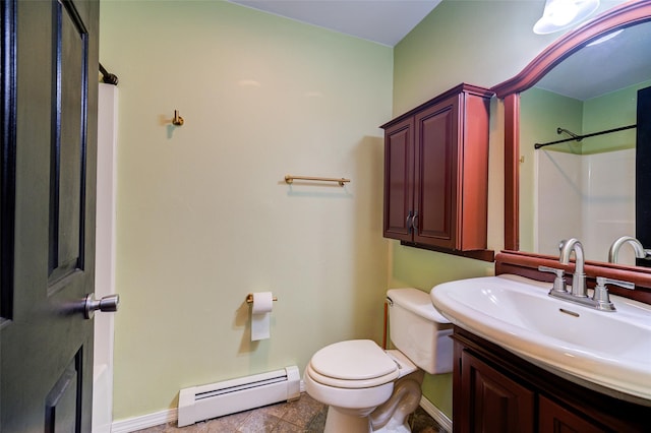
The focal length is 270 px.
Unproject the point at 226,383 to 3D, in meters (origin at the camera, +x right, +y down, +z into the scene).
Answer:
(-0.60, 1.01, 1.66)

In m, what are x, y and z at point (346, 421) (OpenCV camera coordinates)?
(0.10, 0.99, 1.32)

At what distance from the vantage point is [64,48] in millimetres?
553

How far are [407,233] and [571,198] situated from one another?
74 centimetres

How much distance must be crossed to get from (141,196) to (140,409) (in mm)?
1200

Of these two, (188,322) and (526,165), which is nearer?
(526,165)

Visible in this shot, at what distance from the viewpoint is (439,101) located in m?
1.38

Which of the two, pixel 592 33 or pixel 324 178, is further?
pixel 324 178

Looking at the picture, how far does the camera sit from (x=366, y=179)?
202 centimetres

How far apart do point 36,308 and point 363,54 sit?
7.15ft

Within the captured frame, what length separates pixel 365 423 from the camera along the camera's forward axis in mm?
1339

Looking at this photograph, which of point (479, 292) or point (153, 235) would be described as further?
point (153, 235)

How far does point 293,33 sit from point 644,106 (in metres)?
1.78

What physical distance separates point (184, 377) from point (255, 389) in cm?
42

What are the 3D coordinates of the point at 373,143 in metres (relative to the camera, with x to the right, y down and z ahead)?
(0.36, -0.54, 2.04)

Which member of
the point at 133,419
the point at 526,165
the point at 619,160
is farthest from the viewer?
the point at 133,419

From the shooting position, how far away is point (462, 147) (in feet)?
4.22

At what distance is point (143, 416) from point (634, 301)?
2.26m

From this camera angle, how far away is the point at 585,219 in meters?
1.02

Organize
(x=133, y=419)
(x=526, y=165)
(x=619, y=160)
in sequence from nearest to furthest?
1. (x=619, y=160)
2. (x=526, y=165)
3. (x=133, y=419)

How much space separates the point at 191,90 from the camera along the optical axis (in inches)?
63.4

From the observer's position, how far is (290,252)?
183cm

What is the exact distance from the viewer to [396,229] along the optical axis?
1716 millimetres
